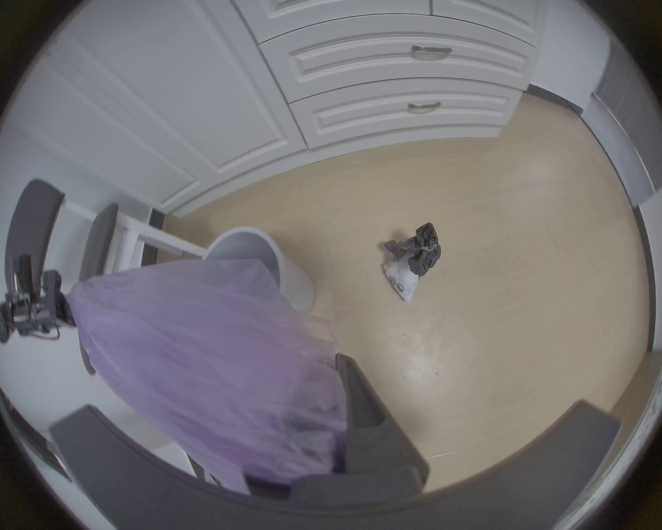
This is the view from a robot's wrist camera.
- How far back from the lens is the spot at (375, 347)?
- about 44.6cm
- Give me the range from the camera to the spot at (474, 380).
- about 36.2cm
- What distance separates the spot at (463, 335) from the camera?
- about 39.7cm
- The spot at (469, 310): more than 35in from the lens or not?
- no
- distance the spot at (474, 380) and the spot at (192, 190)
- about 120.5cm
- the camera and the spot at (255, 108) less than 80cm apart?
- yes
